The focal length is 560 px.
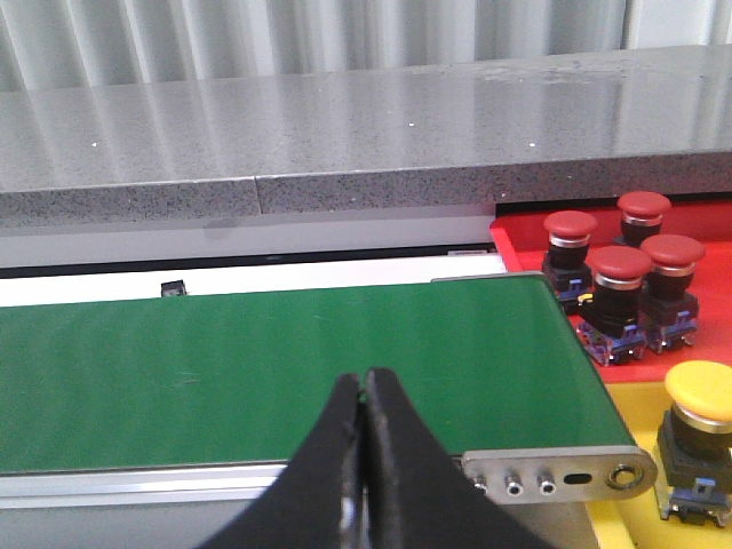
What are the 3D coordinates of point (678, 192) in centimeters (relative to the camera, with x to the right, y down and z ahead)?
(27.9, -6.1, 50.1)

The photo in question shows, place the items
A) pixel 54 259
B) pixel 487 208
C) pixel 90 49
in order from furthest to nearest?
pixel 90 49 → pixel 54 259 → pixel 487 208

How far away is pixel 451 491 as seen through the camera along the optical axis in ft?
0.235

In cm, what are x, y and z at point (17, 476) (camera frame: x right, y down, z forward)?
(-15.4, 9.6, 25.4)

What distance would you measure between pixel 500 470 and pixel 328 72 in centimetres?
82.3

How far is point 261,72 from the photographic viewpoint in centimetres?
95.8

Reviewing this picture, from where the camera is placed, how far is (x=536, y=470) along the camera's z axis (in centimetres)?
23.9

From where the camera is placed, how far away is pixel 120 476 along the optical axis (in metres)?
0.251

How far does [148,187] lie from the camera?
52.6 cm

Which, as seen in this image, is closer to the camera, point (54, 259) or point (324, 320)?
point (324, 320)

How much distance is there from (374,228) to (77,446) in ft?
1.129

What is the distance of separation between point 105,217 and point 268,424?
14.23 inches

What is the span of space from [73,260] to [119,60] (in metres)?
0.531

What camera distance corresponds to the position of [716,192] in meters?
0.507

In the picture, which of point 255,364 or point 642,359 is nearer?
point 255,364

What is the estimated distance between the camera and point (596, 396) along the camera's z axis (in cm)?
26.9

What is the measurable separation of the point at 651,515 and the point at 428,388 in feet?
0.420

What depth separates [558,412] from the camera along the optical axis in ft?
0.855

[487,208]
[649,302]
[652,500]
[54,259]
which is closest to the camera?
[652,500]

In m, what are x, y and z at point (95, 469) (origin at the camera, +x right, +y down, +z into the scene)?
(-0.119, 0.093, 0.254)

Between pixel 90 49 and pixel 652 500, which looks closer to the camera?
pixel 652 500

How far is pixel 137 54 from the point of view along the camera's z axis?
3.128ft
